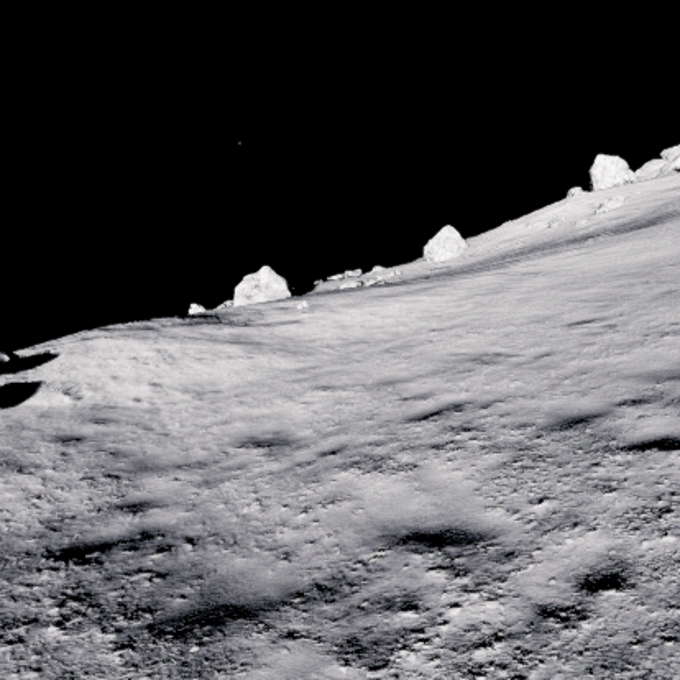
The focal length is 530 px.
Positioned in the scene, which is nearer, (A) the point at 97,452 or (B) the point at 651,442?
(B) the point at 651,442

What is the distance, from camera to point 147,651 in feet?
13.1

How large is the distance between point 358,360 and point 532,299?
5.17 metres

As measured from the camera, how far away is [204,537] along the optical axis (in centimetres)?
566

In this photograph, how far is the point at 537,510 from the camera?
14.4 ft

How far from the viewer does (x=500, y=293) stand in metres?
15.6

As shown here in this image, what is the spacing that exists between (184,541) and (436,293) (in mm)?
13664

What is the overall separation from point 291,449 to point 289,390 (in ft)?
9.51

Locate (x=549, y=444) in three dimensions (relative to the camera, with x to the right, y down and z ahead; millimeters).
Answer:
(2261, 1106, 5491)

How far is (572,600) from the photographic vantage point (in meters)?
3.33

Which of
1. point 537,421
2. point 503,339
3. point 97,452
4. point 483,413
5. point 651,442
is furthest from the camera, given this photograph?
point 503,339

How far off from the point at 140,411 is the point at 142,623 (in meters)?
7.20

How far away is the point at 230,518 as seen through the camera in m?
6.04

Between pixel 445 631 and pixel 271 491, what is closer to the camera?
pixel 445 631

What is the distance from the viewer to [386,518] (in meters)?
5.05

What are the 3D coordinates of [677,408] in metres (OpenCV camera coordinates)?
(3.72, 0.75, 5.42)

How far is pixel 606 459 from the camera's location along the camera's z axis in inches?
190

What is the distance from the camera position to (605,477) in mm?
4546

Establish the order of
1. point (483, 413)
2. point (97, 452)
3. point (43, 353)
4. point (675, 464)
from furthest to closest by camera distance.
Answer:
point (43, 353) → point (97, 452) → point (483, 413) → point (675, 464)

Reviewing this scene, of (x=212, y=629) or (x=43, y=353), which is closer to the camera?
(x=212, y=629)

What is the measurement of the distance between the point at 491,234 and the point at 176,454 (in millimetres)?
36201

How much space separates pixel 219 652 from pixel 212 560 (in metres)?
1.36

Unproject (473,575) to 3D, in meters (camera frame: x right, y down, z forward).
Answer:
(0.99, 1.69, 3.87)
